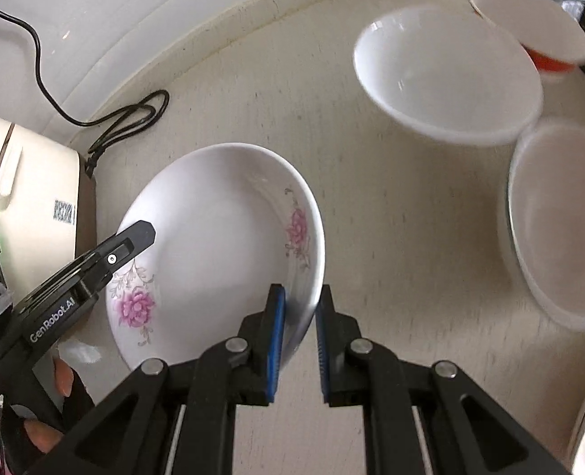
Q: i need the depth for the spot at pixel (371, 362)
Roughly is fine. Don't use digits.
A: Seven centimetres.
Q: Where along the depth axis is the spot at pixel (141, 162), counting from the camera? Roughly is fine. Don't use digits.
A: Thirty-two centimetres.
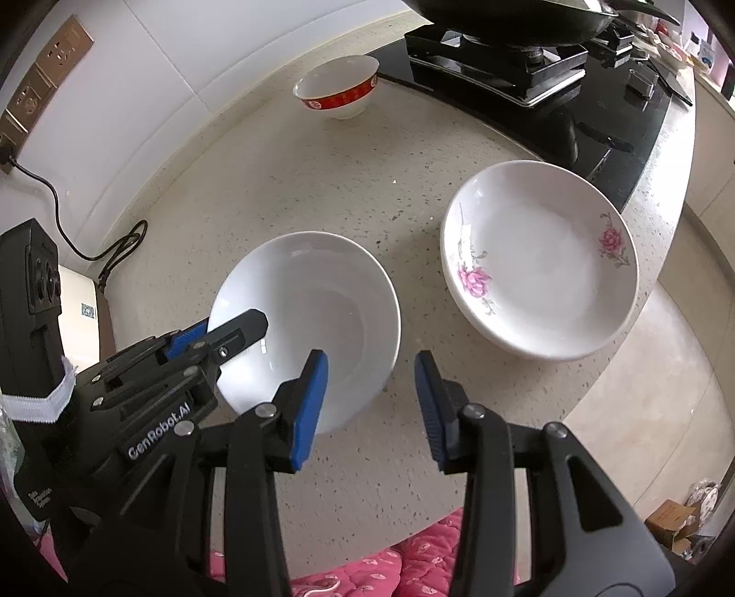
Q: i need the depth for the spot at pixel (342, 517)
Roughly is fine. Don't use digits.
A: Seventeen centimetres.
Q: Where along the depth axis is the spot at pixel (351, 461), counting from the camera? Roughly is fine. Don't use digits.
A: Eighteen centimetres.
